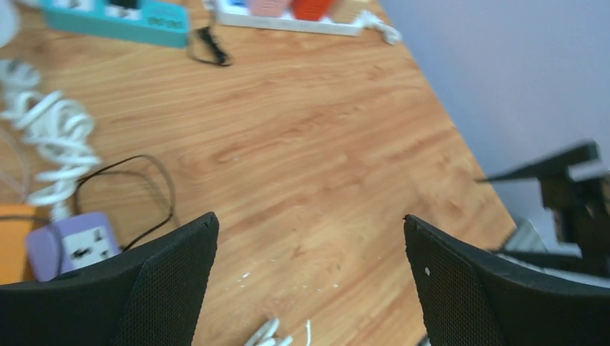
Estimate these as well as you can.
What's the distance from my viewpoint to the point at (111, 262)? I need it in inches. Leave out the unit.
3.3
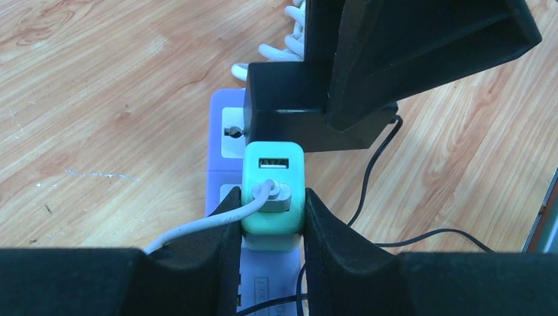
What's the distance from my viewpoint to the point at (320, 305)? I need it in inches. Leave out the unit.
3.0
